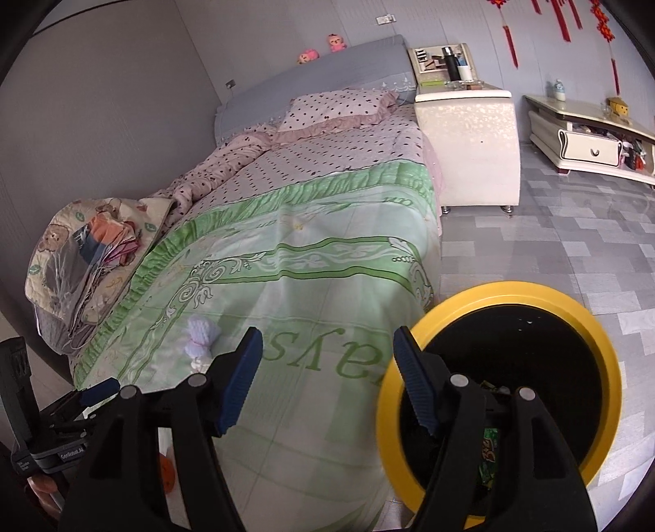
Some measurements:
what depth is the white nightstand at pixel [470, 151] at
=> About 892mm.
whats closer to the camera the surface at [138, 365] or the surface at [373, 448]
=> The surface at [373, 448].
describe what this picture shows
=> A bedroom seen past black gripper jaws, with a bed in green and pink polka-dot bedding, white cabinets along the wall and a yellow-rimmed black bin on the grey patterned floor.
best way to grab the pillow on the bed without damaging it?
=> pinch a soft edge gently
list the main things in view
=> bed, pillow, bedside cabinet, low white cabinet, yellow-rimmed bin, bagged fabric, red hanging decorations, gripper arms
